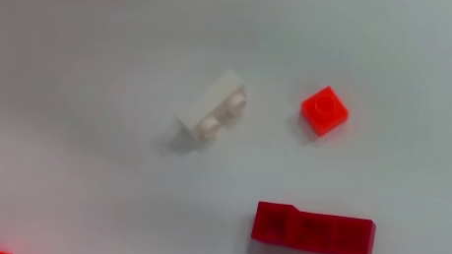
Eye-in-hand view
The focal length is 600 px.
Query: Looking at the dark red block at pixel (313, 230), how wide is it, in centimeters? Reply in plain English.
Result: The physical width of the dark red block at pixel (313, 230) comes out to 1.6 cm.
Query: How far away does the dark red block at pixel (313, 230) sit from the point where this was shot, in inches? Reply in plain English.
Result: In camera coordinates, the dark red block at pixel (313, 230) has a depth of 9.7 in.
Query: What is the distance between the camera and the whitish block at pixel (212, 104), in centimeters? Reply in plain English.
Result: The range from the camera to the whitish block at pixel (212, 104) is 25.6 cm.
